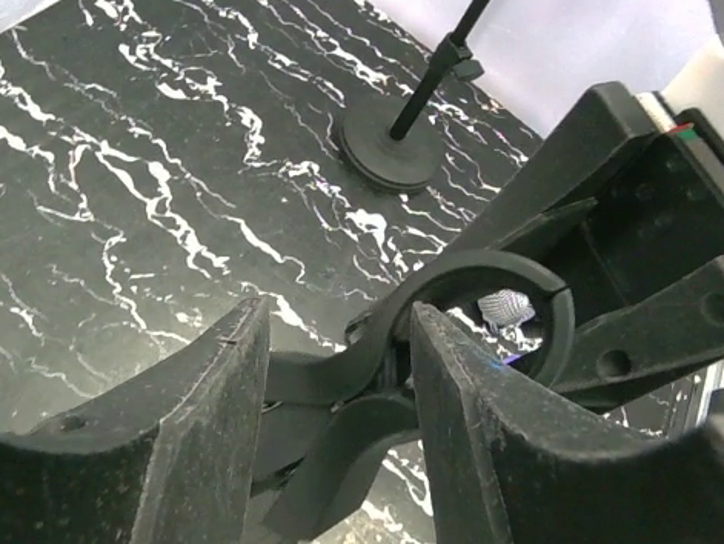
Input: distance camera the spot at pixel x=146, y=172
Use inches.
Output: 19.6 in.
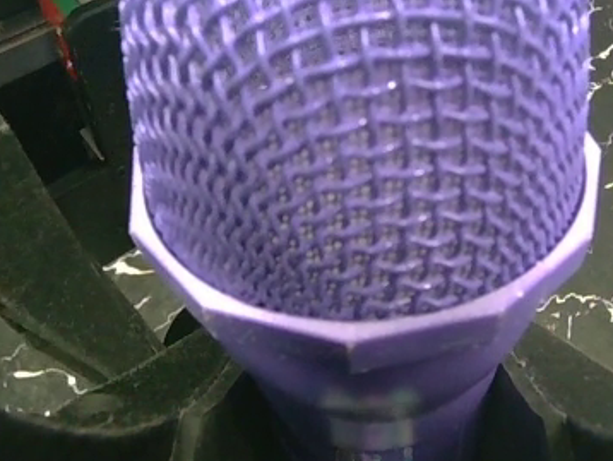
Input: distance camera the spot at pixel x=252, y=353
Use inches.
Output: 2.8 in.
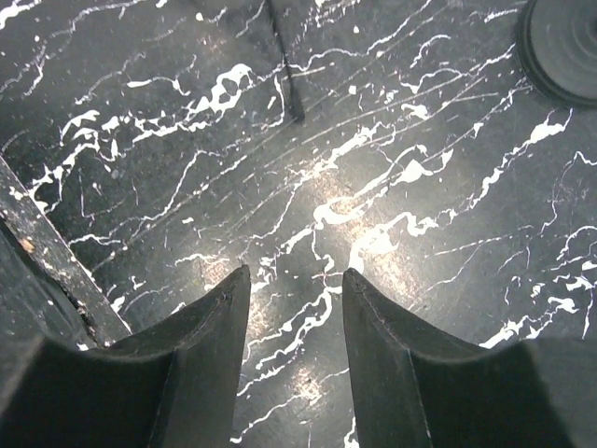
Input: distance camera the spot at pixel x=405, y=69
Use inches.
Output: 11.4 in.
